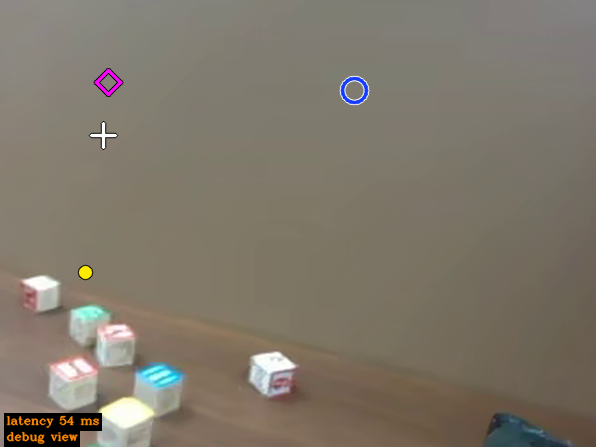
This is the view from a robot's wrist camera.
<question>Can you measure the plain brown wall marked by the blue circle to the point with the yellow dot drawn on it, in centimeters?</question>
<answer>37.6 cm</answer>
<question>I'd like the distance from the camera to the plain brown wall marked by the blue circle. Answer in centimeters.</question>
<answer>58.7 cm</answer>
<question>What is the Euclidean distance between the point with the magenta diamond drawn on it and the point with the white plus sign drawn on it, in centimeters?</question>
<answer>5.9 cm</answer>
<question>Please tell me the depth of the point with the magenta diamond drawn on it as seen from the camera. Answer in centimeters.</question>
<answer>61.4 cm</answer>
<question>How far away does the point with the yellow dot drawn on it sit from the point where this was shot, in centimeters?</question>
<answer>67.0 cm</answer>
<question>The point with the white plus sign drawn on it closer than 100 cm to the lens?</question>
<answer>Yes</answer>
